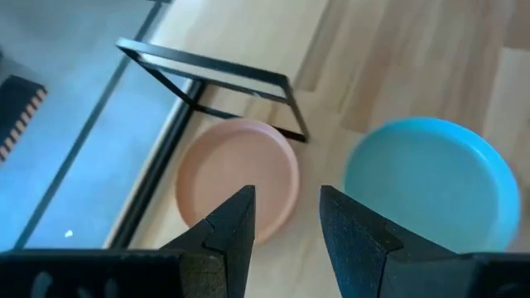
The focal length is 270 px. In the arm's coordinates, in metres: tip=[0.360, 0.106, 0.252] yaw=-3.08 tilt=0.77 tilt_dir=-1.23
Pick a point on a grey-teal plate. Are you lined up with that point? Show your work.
Grey-teal plate: at (422, 186)
Spot straight below the gripper: (329, 240)
Error right in the image ≈ 0.120 m
Error up in the image ≈ 0.060 m
Image right, in the arm's axes = (cos(yaw), sin(yaw)) = (cos(-3.08), sin(-3.08)) = (-0.998, -0.062)
Image up, in the arm's axes = (-sin(yaw), cos(yaw)) = (0.062, -0.998)
Move = error right * image right + error up * image up = 0.120 * (-0.998, -0.062) + 0.060 * (0.062, -0.998) = (-0.116, -0.067) m
Goal = tip + move = (0.360, 0.106) + (-0.116, -0.067) = (0.244, 0.039) m
Distance to move = sqrt((-0.116)^2 + (-0.067)^2) = 0.134 m
Lined up (within 0.02 m)? 0.134 >= 0.02, so no
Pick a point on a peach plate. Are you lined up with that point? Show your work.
Peach plate: at (238, 179)
Spot straight below the gripper: (329, 240)
Error right in the image ≈ -0.126 m
Error up in the image ≈ 0.089 m
Image right, in the arm's axes = (cos(yaw), sin(yaw)) = (cos(-3.08), sin(-3.08)) = (-0.998, -0.062)
Image up, in the arm's axes = (-sin(yaw), cos(yaw)) = (0.062, -0.998)
Move = error right * image right + error up * image up = -0.126 * (-0.998, -0.062) + 0.089 * (0.062, -0.998) = (0.131, -0.081) m
Goal = tip + move = (0.360, 0.106) + (0.131, -0.081) = (0.491, 0.025) m
Distance to move = sqrt(0.131^2 + (-0.081)^2) = 0.154 m
Lined up (within 0.02 m)? 0.154 >= 0.02, so no
